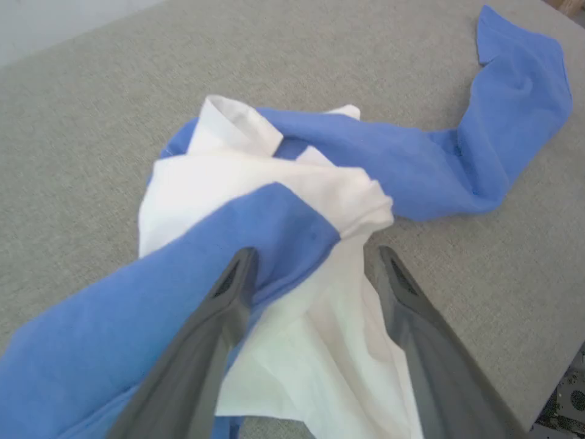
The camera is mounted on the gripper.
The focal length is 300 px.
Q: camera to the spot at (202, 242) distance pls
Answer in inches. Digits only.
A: 4.4
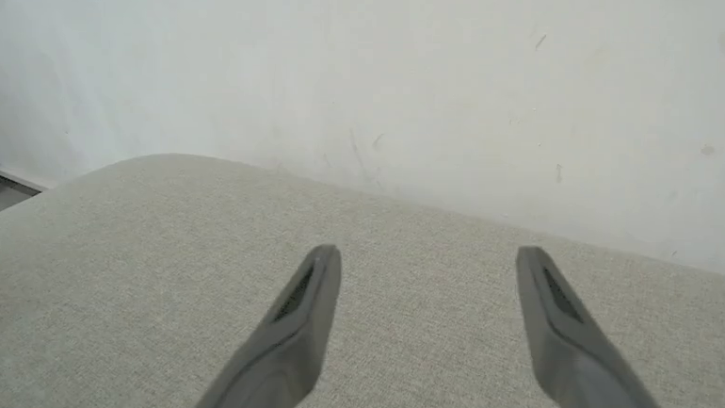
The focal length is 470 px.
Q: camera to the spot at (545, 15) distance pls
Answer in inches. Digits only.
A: 14.9
